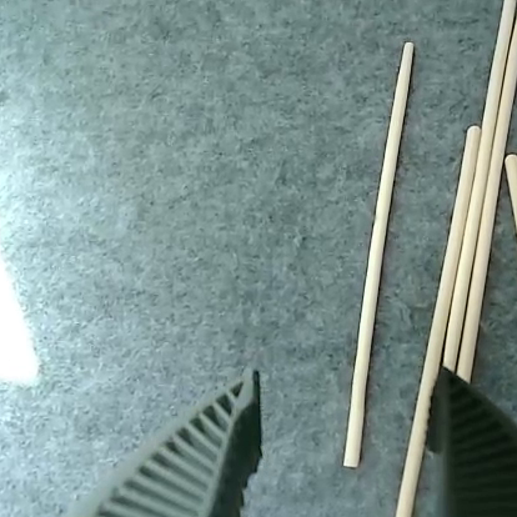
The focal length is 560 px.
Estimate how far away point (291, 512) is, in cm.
22.1
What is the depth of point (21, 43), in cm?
30.8
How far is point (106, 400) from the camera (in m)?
0.247
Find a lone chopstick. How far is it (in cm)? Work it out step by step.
Location: (376, 245)
Edges: (349, 467), (406, 43)
Apparent size = √((406 − 349)² + (467 − 43)²) = 428 px
Actual size ≈ 19.4 cm
Distance = focal length × actual size ÷ apparent size = 560 × 19.4 ÷ 428 = 25.4 cm
